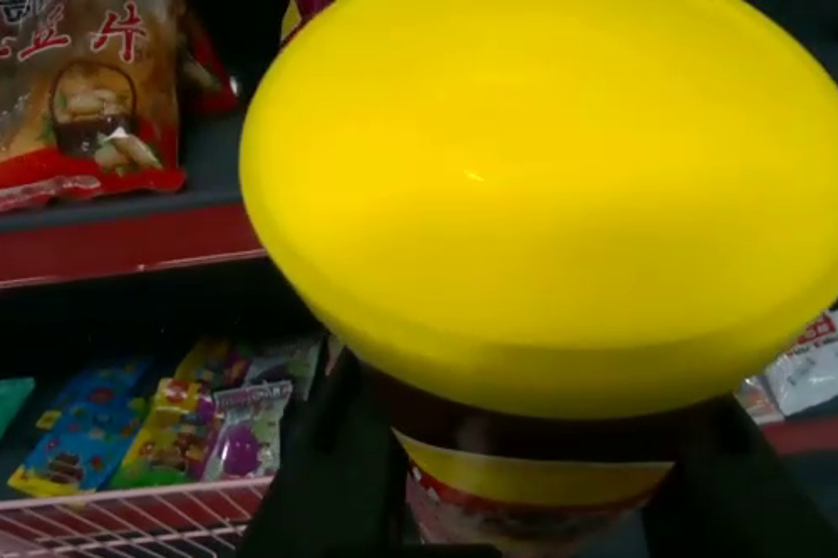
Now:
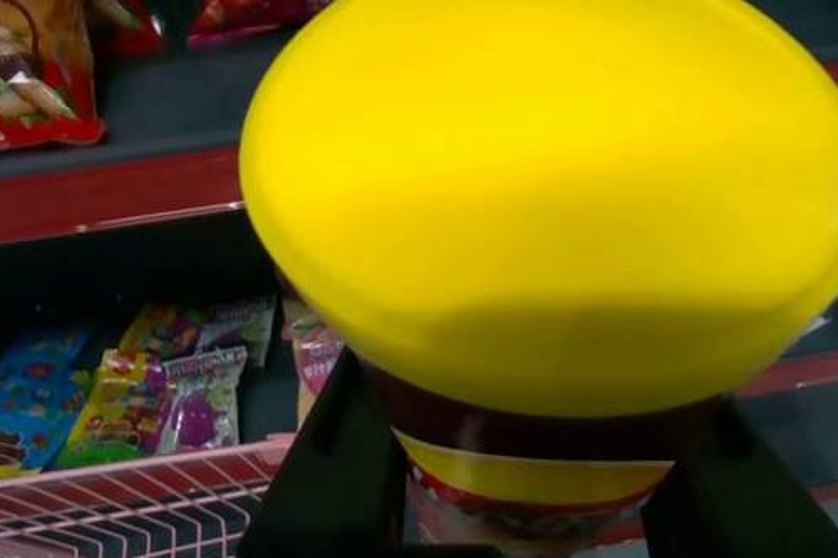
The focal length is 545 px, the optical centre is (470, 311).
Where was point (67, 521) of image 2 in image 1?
[120, 541]
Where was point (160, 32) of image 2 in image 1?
[236, 91]
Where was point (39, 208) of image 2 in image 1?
[124, 247]
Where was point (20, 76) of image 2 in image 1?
[119, 132]
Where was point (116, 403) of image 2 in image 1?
[168, 429]
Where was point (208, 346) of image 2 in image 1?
[256, 379]
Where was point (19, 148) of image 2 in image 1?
[112, 194]
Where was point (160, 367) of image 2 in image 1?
[210, 397]
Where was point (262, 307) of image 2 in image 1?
[308, 344]
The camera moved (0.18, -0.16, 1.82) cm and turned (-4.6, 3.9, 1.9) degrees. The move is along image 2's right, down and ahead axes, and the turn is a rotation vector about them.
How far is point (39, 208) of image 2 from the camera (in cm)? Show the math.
Match in image 1: (124, 247)
Lens distortion: small
With the camera's turn undone = (124, 247) rotated by (4.6, -3.9, -1.9) degrees = (62, 211)
Shift in x = 62 - 39 = 23 px
Pixels from centre = 62 - 470 = -408 px
Depth = (focal length · move right - pixels from centre · move ahead) / shift = (545 · 0.18 - (-408) · 1.82) / 23 = (98.1 - (-742.56)) / 23 = 840.66 / 23 = 36.6 cm
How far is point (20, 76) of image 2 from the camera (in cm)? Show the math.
Match in image 1: (119, 132)
Lens distortion: small
With the camera's turn undone = (119, 132) rotated by (4.6, -3.9, -1.9) degrees = (45, 85)
Shift in x = 45 - 20 = 25 px
Pixels from centre = 45 - 470 = -425 px
Depth = (focal length · move right - pixels from centre · move ahead) / shift = (545 · 0.18 - (-425) · 1.82) / 25 = (98.1 - (-773.5)) / 25 = 871.6 / 25 = 34.9 cm
